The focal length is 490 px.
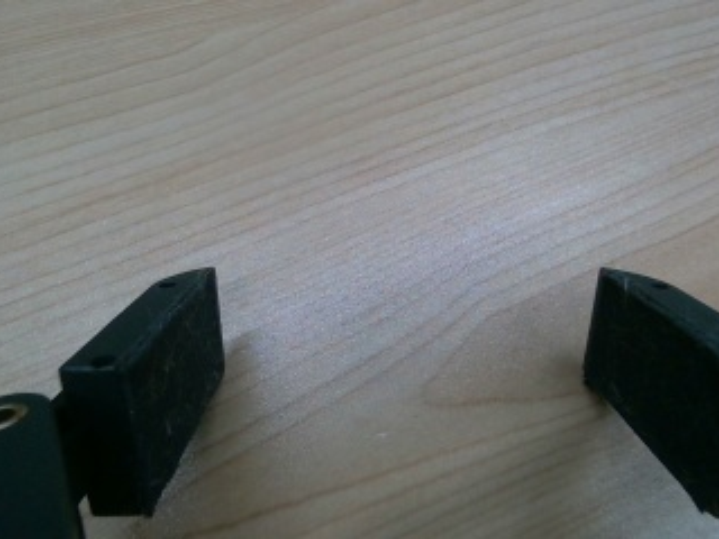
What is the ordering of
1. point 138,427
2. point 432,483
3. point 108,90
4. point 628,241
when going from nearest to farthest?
point 138,427, point 432,483, point 628,241, point 108,90

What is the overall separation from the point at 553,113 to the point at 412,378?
9.0 cm

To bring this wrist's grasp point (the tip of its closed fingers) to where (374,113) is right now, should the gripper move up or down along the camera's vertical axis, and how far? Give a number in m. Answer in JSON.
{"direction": "up", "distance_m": 0.053}

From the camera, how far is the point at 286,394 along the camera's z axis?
0.339ft

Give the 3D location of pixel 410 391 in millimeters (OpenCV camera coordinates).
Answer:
(11, 26, 103)

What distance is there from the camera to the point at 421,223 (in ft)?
0.405

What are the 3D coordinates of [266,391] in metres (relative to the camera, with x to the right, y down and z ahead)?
(-0.020, 0.026, 0.103)

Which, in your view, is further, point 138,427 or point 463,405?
point 463,405

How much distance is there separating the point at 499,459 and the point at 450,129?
8.8 cm

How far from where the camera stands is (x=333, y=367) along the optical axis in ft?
0.348

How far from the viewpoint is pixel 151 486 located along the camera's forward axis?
2.58 inches

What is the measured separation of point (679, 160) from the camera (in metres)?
0.133

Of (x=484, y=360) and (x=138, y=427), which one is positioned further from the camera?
(x=484, y=360)

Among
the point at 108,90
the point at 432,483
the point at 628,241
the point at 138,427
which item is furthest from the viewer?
the point at 108,90

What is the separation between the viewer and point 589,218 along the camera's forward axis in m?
0.124

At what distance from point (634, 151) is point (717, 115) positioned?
0.031m

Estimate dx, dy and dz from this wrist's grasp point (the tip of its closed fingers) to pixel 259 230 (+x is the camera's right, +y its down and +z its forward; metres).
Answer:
(-0.034, -0.017, 0.009)

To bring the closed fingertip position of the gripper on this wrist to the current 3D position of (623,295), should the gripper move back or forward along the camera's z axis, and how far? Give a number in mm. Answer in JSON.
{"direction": "back", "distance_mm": 33}

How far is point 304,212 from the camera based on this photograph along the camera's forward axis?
0.125m

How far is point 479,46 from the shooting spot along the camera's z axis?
155 millimetres

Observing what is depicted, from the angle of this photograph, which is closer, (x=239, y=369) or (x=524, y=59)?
(x=239, y=369)

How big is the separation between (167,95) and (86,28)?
0.149ft

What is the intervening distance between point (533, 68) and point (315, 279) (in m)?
0.097

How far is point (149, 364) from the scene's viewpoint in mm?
66

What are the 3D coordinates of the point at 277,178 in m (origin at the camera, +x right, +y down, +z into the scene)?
(-0.022, -0.024, 0.130)

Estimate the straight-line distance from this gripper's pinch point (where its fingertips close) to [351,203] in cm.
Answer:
3.0

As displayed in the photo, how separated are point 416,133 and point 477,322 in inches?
2.27
